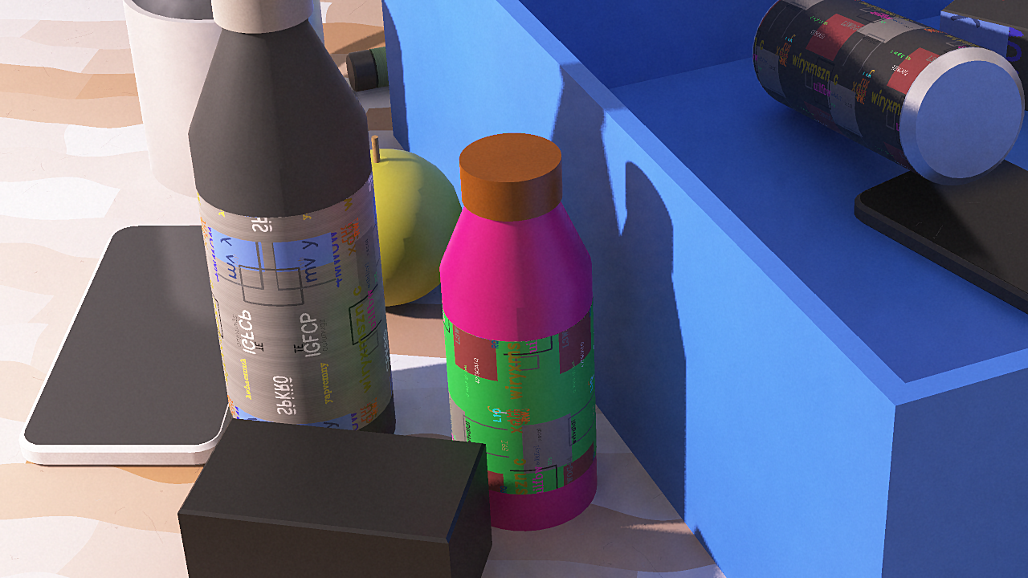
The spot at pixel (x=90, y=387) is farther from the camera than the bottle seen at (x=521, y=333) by 104 millimeters.
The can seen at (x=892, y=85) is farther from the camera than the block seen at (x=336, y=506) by 157 millimeters.
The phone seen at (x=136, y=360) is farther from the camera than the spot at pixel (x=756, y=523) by 131 millimeters.
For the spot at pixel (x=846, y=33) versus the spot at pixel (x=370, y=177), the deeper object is the spot at pixel (x=846, y=33).
